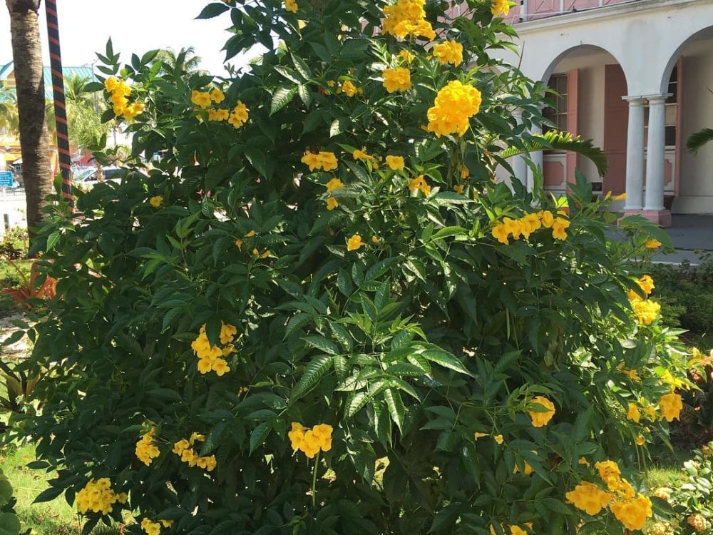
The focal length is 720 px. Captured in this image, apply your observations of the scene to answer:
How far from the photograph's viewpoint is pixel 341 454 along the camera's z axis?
171 cm

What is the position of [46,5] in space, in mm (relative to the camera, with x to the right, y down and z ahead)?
(-3086, -2610, 7168)

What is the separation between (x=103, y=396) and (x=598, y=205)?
153 cm

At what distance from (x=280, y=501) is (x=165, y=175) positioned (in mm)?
1089

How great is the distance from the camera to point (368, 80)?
6.51ft

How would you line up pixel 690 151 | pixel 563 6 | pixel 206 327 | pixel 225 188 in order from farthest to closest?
1. pixel 563 6
2. pixel 690 151
3. pixel 225 188
4. pixel 206 327

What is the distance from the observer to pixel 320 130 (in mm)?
2129

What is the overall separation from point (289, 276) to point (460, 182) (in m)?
0.59

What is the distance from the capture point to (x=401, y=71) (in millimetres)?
1909

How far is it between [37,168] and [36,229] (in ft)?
17.9

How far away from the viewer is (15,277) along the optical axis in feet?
32.5

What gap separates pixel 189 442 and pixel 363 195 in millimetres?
812

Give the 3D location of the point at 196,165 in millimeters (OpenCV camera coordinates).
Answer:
(-497, -316, 2236)

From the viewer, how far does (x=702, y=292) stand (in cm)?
668

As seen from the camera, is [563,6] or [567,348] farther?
[563,6]

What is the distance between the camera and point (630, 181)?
541 inches

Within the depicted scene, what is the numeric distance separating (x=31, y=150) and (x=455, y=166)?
6.48m

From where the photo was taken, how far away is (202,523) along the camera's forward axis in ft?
6.46

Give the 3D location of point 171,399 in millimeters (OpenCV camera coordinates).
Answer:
(-519, 371, 2018)

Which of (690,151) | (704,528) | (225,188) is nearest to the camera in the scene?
(225,188)

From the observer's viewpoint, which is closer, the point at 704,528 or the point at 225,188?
the point at 225,188

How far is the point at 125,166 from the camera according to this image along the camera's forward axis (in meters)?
2.54

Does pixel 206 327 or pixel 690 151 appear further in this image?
pixel 690 151
